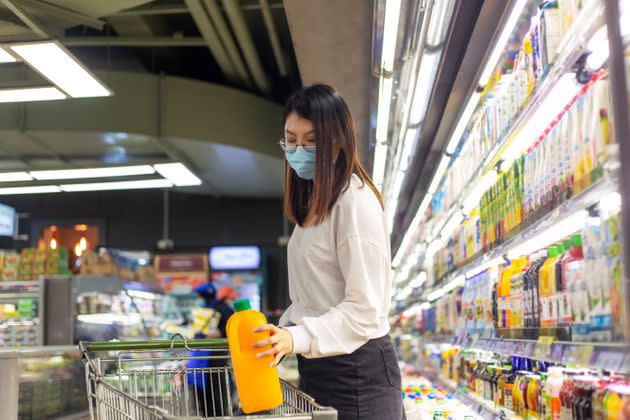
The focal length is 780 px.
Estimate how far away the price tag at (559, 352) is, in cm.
209.2
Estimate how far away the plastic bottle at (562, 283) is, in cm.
234.2
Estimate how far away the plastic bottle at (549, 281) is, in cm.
248.4
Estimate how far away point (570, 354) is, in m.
1.974
